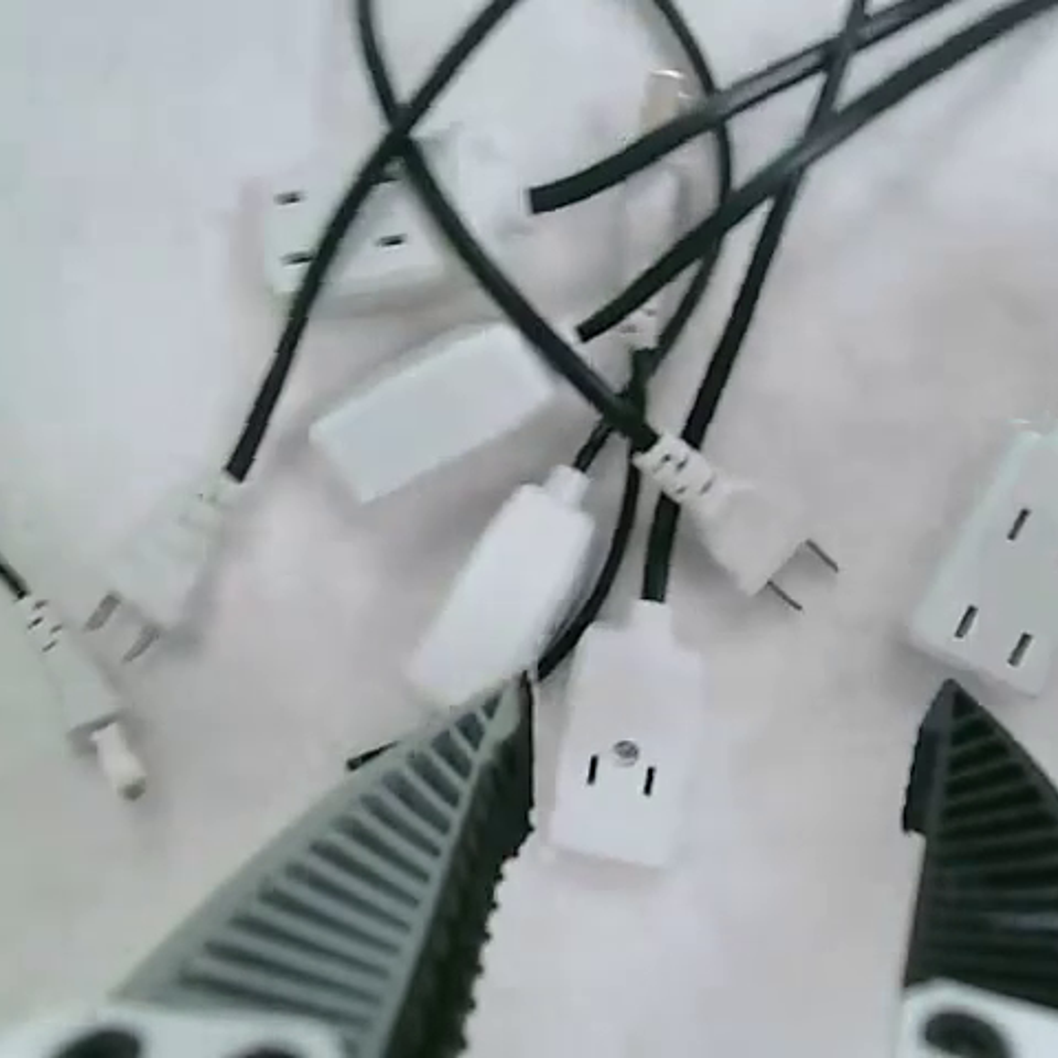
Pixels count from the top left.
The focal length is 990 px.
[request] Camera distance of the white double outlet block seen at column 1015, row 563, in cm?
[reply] about 19.6 cm
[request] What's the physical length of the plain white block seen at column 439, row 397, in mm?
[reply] about 44 mm
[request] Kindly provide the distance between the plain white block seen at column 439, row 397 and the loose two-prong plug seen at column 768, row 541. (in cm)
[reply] about 6.9 cm
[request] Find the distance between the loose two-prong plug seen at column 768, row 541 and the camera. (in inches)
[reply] about 7.7 in
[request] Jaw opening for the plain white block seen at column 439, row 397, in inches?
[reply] about 0.8 in
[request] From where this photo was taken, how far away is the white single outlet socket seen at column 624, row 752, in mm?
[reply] about 199 mm
